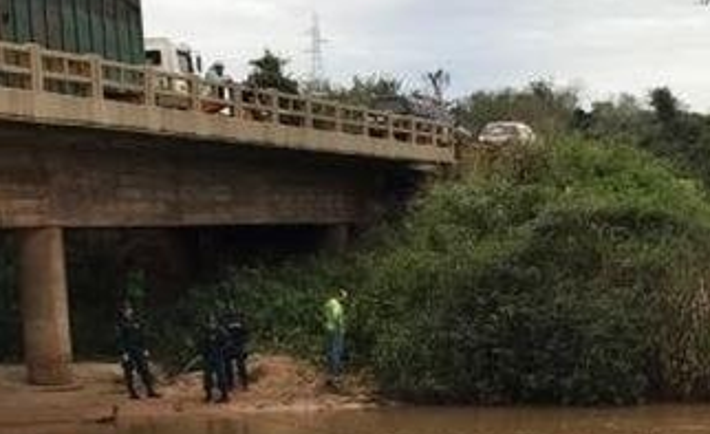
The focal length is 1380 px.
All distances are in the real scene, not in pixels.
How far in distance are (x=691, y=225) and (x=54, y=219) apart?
12.5 m

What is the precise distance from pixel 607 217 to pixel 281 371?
23.3ft

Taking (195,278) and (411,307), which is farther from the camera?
(195,278)

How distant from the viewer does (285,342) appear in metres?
28.9

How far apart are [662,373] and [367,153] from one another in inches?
470

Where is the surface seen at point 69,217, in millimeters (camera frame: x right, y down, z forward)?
(-5352, 10, 26263)

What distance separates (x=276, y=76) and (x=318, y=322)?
20595 mm

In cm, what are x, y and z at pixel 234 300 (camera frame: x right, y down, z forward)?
(-270, 189, 3119)

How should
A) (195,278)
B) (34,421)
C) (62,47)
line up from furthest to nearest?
1. (195,278)
2. (62,47)
3. (34,421)

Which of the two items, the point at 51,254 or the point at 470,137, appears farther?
the point at 470,137

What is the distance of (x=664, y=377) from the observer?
80.0 ft

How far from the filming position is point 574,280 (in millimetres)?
25295

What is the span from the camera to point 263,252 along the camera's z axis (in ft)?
124

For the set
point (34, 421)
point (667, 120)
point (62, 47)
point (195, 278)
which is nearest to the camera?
point (34, 421)

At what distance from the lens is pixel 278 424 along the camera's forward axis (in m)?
23.4

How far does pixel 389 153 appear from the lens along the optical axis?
35177mm

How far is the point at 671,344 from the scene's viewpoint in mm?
24300

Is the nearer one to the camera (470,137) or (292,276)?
(292,276)

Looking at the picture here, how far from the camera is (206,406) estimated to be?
25103mm

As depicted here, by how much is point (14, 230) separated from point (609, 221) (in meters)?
11.3

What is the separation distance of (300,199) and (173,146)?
617 centimetres

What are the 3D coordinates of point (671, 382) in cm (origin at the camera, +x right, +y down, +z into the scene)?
(569, 297, 2436)

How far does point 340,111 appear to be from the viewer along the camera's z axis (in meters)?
34.1
